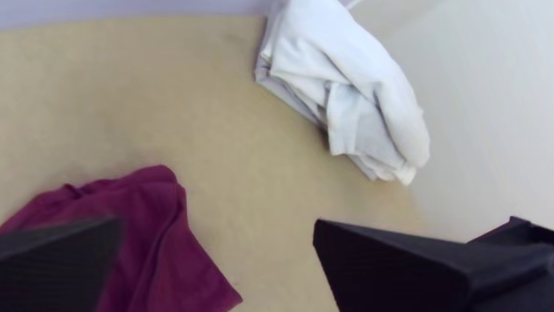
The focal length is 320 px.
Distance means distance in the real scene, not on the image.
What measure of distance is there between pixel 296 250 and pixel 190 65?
239 mm

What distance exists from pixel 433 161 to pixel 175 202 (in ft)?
5.416

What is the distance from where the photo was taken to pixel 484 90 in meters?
1.357

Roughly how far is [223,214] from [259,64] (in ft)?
0.651

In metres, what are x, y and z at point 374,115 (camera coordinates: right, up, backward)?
(0.134, 0.054, -0.428)

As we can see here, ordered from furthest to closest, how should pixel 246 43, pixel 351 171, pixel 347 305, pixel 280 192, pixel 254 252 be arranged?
pixel 351 171
pixel 246 43
pixel 280 192
pixel 254 252
pixel 347 305

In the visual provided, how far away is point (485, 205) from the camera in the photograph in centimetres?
141.7

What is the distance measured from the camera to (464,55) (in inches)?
54.89

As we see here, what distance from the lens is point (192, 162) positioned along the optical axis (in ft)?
0.990

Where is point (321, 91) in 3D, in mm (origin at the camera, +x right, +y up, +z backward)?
(57, 79, -399)

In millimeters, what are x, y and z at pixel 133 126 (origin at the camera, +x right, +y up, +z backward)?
(-128, 27, -271)

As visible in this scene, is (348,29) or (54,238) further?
(348,29)

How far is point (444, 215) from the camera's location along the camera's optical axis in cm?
159.0

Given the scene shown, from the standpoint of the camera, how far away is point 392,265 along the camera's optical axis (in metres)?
0.071

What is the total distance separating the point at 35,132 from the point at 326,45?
31.9 cm

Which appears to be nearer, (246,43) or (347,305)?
(347,305)

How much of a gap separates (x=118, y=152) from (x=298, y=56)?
0.226 meters

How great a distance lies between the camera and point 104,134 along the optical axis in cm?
24.8

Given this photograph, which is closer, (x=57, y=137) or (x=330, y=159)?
(x=57, y=137)

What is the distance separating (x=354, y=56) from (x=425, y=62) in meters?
1.400

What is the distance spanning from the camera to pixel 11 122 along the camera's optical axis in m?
0.191

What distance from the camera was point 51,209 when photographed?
0.186 metres

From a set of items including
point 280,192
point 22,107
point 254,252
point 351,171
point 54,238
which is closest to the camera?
point 54,238
